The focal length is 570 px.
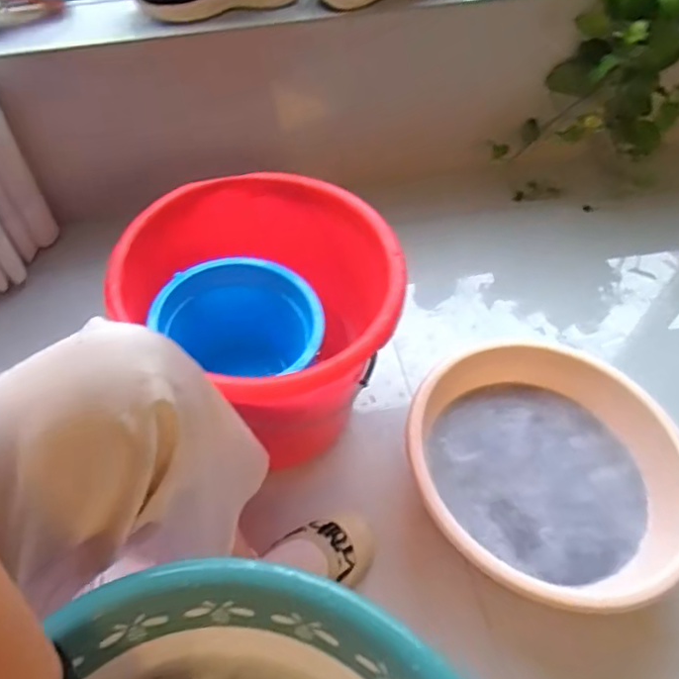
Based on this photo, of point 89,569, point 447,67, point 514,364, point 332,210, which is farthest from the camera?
point 447,67

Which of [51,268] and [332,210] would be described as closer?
[332,210]

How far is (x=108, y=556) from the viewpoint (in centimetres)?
40.7

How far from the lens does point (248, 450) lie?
21.13 inches

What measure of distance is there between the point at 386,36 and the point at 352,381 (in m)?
0.661

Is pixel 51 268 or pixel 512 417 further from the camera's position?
pixel 51 268

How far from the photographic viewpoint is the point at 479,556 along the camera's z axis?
0.680m

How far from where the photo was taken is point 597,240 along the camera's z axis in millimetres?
1585

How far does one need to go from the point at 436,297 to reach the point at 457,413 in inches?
33.43

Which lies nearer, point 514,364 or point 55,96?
point 514,364

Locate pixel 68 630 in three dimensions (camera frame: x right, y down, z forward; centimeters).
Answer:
(-17.2, 18.1, 36.3)

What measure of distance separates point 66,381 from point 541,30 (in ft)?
3.349

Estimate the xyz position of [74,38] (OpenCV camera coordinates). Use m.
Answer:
(-0.424, -0.483, 0.821)

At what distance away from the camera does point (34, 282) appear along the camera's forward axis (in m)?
0.979

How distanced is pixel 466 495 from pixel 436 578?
0.390 ft

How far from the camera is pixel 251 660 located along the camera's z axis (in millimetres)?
433

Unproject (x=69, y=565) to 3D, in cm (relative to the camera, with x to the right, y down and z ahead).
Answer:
(-19.2, 15.8, 40.2)

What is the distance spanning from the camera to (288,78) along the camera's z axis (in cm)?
105.6

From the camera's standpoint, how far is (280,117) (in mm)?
1153

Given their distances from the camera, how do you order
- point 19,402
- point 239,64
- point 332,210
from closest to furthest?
point 19,402
point 332,210
point 239,64

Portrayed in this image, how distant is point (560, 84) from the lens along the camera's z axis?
106.4cm

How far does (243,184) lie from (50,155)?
723mm

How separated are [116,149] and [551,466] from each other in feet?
3.427
